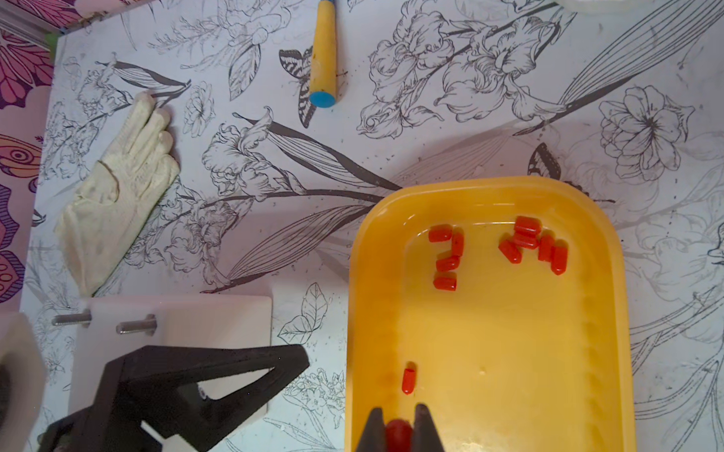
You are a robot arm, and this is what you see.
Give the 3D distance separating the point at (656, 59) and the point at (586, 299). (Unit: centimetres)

~16.8 cm

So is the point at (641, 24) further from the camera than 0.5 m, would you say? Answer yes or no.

no

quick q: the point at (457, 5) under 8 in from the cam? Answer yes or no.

no

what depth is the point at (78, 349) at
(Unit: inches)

~11.7 in

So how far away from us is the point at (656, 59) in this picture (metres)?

~0.221 m

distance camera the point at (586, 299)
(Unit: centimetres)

~21.2 cm

